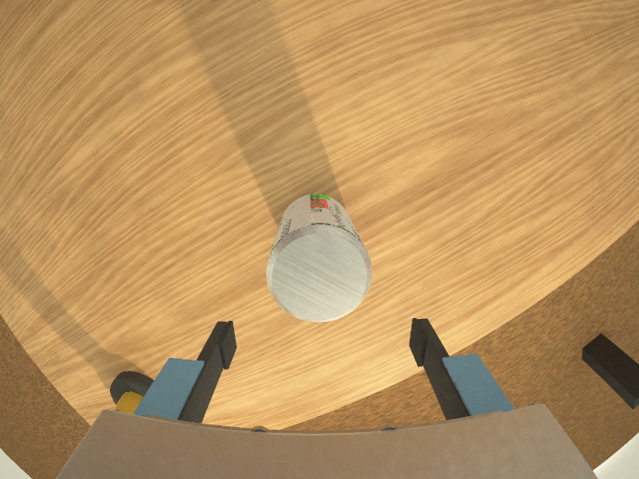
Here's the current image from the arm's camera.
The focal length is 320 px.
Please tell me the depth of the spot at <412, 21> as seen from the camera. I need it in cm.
25.4 cm
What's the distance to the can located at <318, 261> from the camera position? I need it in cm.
19.1 cm
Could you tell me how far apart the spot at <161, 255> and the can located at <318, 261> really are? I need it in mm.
207 mm
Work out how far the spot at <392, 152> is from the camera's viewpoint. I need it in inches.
11.5 in
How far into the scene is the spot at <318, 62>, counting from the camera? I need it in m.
0.266 m
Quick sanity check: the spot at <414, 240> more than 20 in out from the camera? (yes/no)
no
